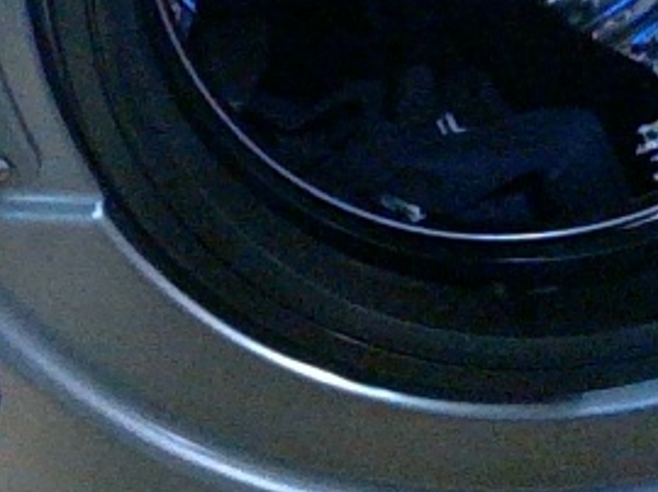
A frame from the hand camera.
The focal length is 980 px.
Q1. Depth check: which is nearer the camera, the surface at [179, 79] or the surface at [520, 210]?
A1. surface at [179, 79]

Q2. Depth check: which is nearer the camera, the surface at [157, 208] or the surface at [454, 332]?
A2. surface at [157, 208]

Q3. Depth check: which is nearer the camera, the surface at [230, 376] or the surface at [118, 127]?
A3. surface at [118, 127]

Q4. i need the depth for the surface at [222, 281]
In m, please.
A4. 0.386

Q5. Any idea how far the surface at [222, 281] is from the surface at [230, 376]? In m, please.
A5. 0.048

